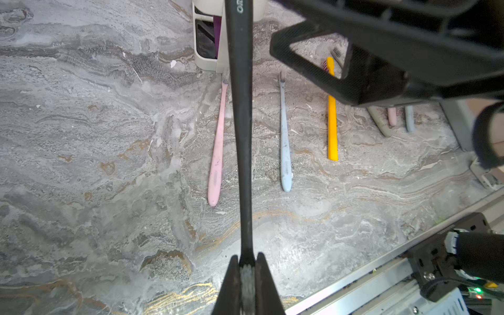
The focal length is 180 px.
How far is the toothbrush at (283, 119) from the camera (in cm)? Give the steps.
True span ~ 18.1 cm
Edge pixels: (281, 71), (287, 192)
Apparent span = sqrt((287 - 281)**2 + (192 - 71)**2) = 121 px
Distance = focal length * true span / apparent span = 180 * 18.1 / 121 = 26.9 cm
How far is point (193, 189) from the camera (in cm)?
22.0
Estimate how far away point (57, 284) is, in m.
0.170
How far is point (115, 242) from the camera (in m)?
0.189
